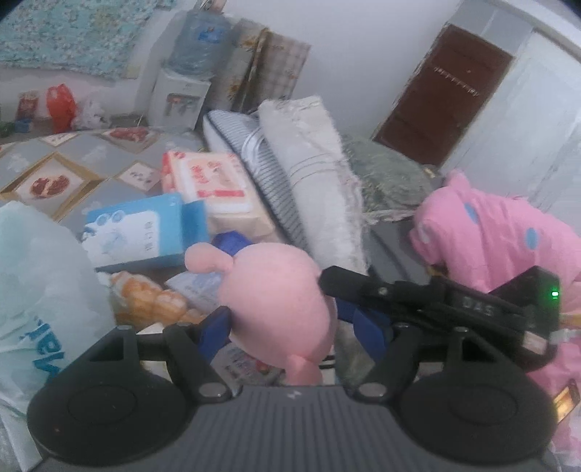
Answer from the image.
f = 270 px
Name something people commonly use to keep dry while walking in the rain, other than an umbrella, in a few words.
A raincoat
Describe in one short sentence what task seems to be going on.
The gripper seems to be picking up or moving a pink toy among a pile of assorted items.
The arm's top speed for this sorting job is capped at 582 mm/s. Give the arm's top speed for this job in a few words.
582 mm/s
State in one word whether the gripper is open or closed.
Closed
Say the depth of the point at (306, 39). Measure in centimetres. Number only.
146.0
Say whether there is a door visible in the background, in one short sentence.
Yes, there is a brown door in the background.
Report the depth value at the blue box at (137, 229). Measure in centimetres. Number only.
22.4
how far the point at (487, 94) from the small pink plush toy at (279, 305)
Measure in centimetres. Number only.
279.8
